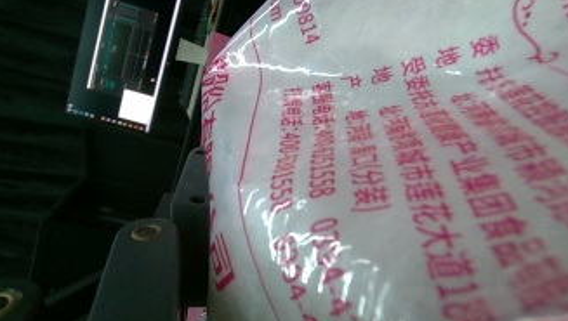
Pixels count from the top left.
Input: What depth would a depth sensor at the camera report for the spot at (42, 44)? A rough figure will do.
Output: 1610 millimetres, roughly.
Input: is the camera less than 200 millimetres away from the spot at (284, 127)
Output: Yes.
Input: So how far away from us is the spot at (129, 243) in this picture? A rough figure will do.
Output: About 78 millimetres.
Input: Between the spot at (58, 30) and the spot at (435, 61), which is further from where the shot was taken?
Output: the spot at (58, 30)
